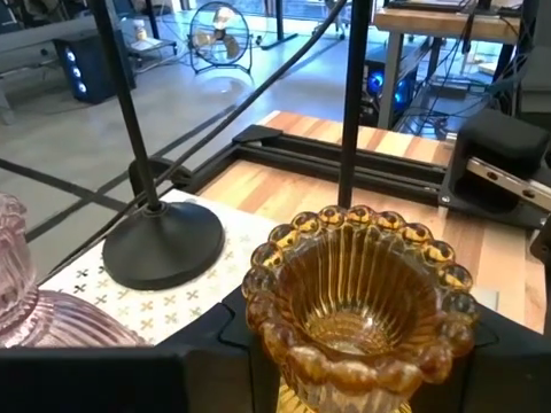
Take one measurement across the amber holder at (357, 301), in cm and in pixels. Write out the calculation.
Physical size ≈ 4.3 cm
Edges: (246, 309), (475, 309)
Size in pixels = 475 − 246 = 229 px
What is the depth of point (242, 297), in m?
0.08
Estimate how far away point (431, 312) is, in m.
0.07
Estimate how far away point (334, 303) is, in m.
0.09
